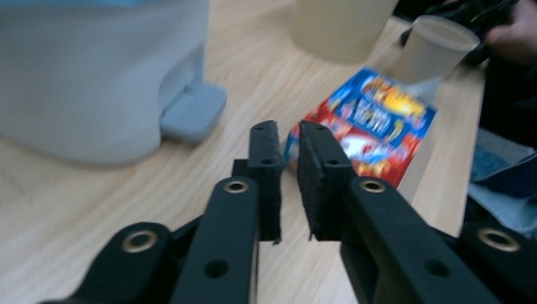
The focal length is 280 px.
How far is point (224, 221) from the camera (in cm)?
6.4
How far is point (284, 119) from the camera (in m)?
0.297
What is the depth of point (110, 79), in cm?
16.7
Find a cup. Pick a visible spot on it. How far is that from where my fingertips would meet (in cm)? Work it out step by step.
Where the fingertips would meet: pixel (293, 157), depth ≈ 11.2 cm
Cup: pixel (433, 47), depth ≈ 31.0 cm
Ahead = object depth − fingertip depth = 31.0 − 11.2 = 19.8 cm
Right of the fingertips ≈ 17.8 cm
Down from the fingertips ≈ -12.1 cm
Total distance = √(ahead² + right² + down²) = √(19.8² + 17.8² + (-12.1)²) = 29.2 cm
